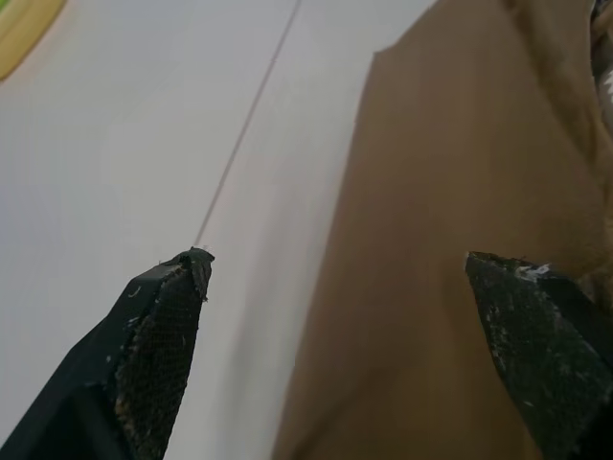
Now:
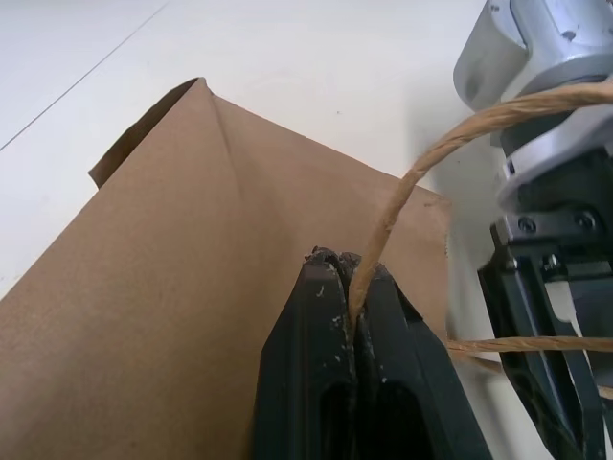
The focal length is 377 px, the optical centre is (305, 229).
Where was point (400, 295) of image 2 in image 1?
on the gripper
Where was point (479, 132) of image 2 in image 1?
moved
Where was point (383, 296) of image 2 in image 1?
on the gripper
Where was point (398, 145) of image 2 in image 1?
out of view
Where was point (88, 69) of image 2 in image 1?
out of view
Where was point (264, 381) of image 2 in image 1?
on the gripper
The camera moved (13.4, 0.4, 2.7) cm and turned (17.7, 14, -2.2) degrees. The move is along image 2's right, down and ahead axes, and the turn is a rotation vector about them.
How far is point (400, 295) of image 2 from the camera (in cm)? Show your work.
Same point in image 1: it moves with the camera, so can't triangulate
Estimated depth ≈ 7.3 cm
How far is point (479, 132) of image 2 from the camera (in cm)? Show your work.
Same point in image 1: it moved, so can't triangulate
Estimated depth ≈ 6.4 cm
